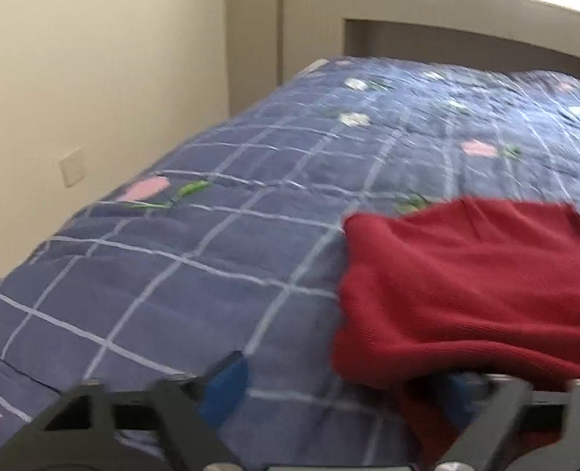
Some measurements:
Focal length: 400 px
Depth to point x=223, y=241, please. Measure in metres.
0.252 metres from the camera.
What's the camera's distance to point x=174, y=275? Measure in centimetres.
I'd estimate 22.1 centimetres.
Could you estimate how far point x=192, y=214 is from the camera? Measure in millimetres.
The camera is 283 millimetres from point x=192, y=214.
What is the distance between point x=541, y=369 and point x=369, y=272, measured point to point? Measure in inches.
Best guess: 3.4 inches.
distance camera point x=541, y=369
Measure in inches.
Maybe 4.5 inches.
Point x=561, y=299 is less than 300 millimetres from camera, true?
Yes
